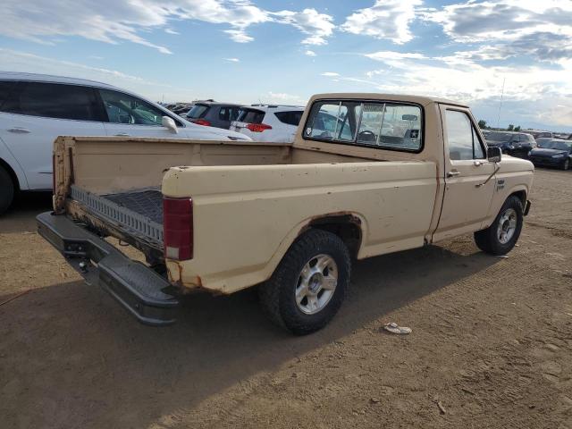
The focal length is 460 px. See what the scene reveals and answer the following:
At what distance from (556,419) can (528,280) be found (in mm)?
2571

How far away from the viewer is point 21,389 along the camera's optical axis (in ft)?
9.00

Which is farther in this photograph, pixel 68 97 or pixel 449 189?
pixel 68 97

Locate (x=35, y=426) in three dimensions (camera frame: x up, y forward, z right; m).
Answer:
(-1.12, 2.46, -1.33)

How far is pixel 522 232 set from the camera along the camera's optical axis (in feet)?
23.7

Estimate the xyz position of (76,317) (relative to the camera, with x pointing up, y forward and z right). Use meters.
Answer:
(-0.80, 3.61, -1.63)

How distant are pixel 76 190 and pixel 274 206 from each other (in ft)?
6.10

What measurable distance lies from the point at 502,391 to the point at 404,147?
233 cm

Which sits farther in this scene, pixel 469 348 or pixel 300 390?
pixel 469 348

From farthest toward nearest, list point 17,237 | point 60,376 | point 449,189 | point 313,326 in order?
point 17,237, point 449,189, point 313,326, point 60,376

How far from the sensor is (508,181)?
5.47 meters

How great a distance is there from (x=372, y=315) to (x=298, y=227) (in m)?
1.33

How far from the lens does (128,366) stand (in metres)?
3.03

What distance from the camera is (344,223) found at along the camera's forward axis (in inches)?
143

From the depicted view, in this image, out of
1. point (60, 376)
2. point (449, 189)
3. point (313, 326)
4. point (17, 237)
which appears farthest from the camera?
point (17, 237)

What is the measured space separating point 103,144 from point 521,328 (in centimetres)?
389

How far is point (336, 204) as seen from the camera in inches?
130

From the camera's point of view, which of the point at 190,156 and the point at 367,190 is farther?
the point at 190,156

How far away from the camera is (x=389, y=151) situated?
4.53m

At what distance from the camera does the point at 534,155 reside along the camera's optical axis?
2169cm

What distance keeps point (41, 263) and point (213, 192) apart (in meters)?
2.97

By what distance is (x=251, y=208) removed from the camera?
9.10ft

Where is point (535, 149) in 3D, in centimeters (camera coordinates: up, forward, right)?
(307, 2200, 1185)
